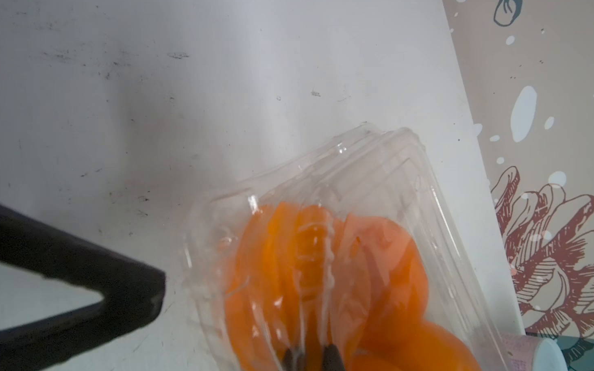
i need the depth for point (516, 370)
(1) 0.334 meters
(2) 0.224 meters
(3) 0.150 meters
2
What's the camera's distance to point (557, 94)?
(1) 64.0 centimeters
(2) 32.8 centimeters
2
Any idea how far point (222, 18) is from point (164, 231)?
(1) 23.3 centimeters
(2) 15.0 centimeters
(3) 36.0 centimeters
2
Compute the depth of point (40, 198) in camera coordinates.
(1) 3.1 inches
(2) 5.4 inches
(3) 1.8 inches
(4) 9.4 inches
2
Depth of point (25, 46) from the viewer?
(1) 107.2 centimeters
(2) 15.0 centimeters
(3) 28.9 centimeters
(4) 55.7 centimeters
2
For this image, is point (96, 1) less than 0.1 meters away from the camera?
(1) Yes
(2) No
2
